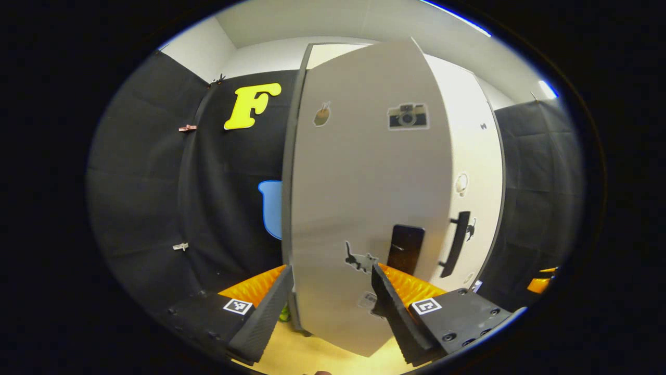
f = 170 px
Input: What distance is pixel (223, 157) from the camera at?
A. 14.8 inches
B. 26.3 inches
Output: B
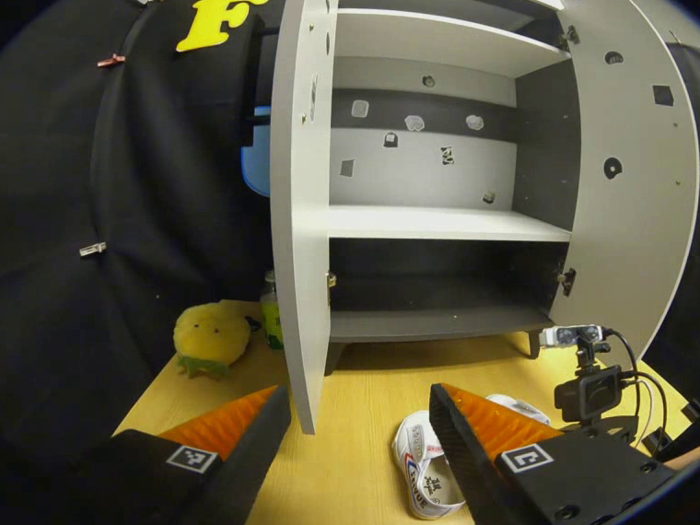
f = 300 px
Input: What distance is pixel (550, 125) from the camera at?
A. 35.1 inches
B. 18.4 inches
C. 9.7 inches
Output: B
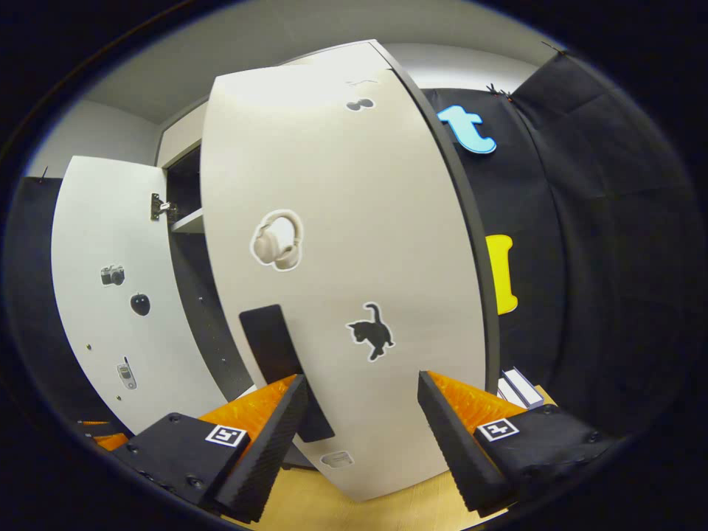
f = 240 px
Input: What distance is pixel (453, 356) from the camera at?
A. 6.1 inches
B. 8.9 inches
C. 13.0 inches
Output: B
